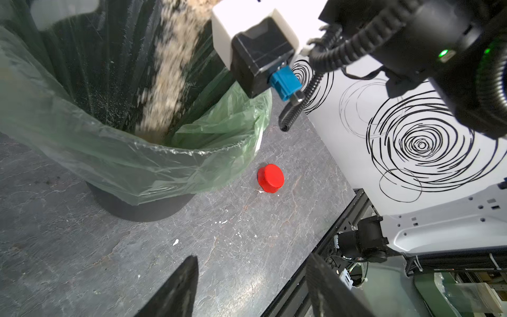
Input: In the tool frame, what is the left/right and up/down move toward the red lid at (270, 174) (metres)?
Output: Move the gripper 0.047 m to the right and 0.150 m down.
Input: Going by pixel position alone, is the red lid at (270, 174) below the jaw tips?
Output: No.
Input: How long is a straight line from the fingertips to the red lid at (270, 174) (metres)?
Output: Close to 0.368 m.
